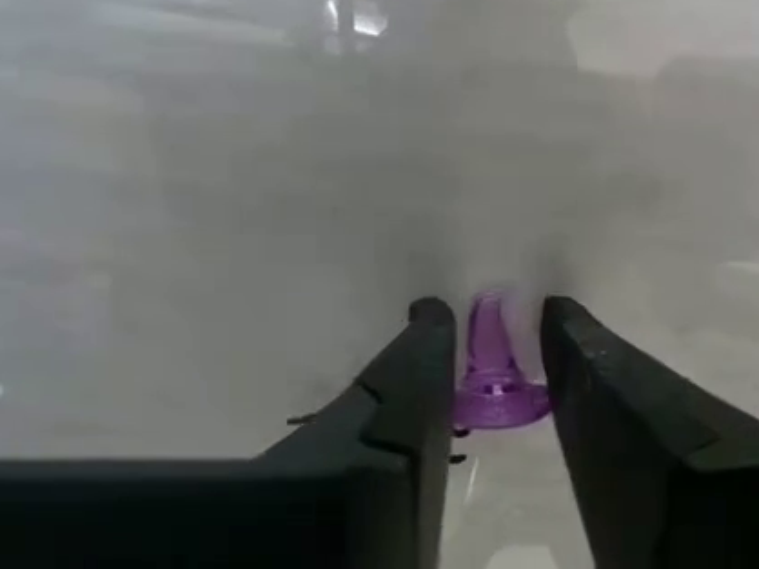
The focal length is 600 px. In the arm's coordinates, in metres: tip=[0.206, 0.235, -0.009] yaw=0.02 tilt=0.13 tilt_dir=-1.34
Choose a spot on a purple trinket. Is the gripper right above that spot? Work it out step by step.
Purple trinket: pixel (491, 380)
Where the gripper would land: (510, 333)
Offset right in the image ≈ -0.003 m
Offset up in the image ≈ -0.008 m
Image right, in the arm's axes = (cos(yaw), sin(yaw)) = (cos(0.02), sin(0.02)) = (1.000, 0.020)
Image up, in the arm's axes = (-sin(yaw), cos(yaw)) = (-0.020, 1.000)
Move = offset right × image right + offset up × image up = -0.003 × (1.000, 0.020) + (-0.008) × (-0.020, 1.000) = (-0.003, -0.008) m
Target = tip + move = (0.206, 0.235) + (-0.003, -0.008) = (0.203, 0.227) m
Distance to move = √((-0.003)² + (-0.008)²) = 0.009 m
Lined up (within 0.02 m)? 0.009 < 0.02, so yes
